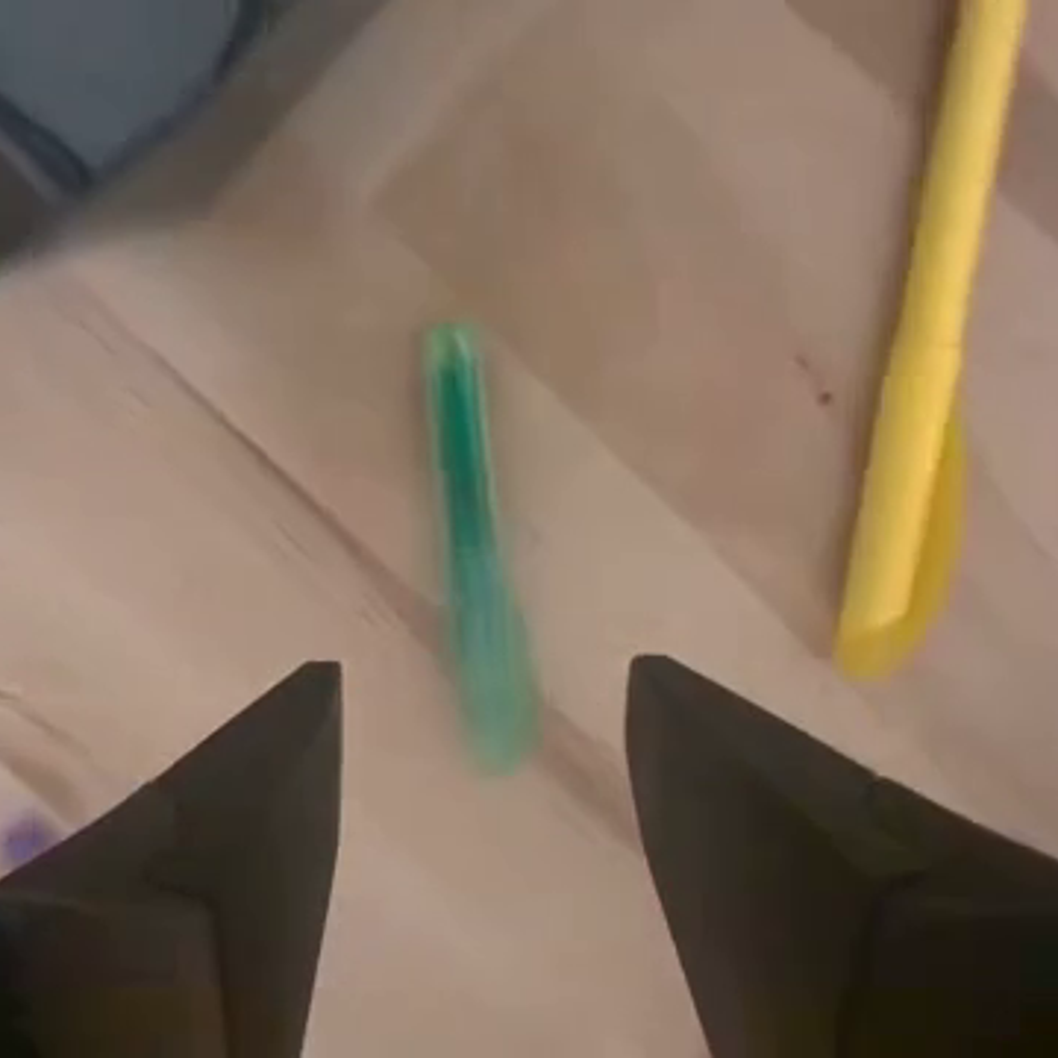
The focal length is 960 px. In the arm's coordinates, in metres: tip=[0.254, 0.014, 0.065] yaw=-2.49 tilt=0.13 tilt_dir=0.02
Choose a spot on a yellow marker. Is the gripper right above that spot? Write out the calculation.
Yellow marker: at (924, 324)
Where the gripper would land: (496, 516)
Gap right in the picture ~ 0.075 m
Gap up in the picture ~ 0.037 m
Picture right, in the arm's axes = (cos(yaw), sin(yaw)) = (cos(-2.49), sin(-2.49)) = (-0.795, -0.606)
Picture up, in the arm's axes = (-sin(yaw), cos(yaw)) = (0.606, -0.795)
Move = gap right * picture right + gap up * picture up = 0.075 * (-0.795, -0.606) + 0.037 * (0.606, -0.795) = (-0.037, -0.075) m
Goal = tip + move = (0.254, 0.014) + (-0.037, -0.075) = (0.217, -0.061) m
Length of the move = sqrt((-0.037)**2 + (-0.075)**2) = 0.084 m
Lined up (within 0.02 m)? 0.084 >= 0.02, so no
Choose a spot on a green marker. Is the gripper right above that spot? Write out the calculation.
Green marker: at (477, 545)
Where the gripper would land: (496, 516)
Gap right in the picture ~ -0.003 m
Gap up in the picture ~ -0.006 m
Picture right, in the arm's axes = (cos(yaw), sin(yaw)) = (cos(-2.49), sin(-2.49)) = (-0.795, -0.606)
Picture up, in the arm's axes = (-sin(yaw), cos(yaw)) = (0.606, -0.795)
Move = gap right * picture right + gap up * picture up = -0.003 * (-0.795, -0.606) + (-0.006) * (0.606, -0.795) = (-0.001, 0.007) m
Goal = tip + move = (0.254, 0.014) + (-0.001, 0.007) = (0.253, 0.021) m
Length of the move = sqrt((-0.001)**2 + 0.007**2) = 0.007 m
Lined up (within 0.02 m)? 0.007 < 0.02, so yes
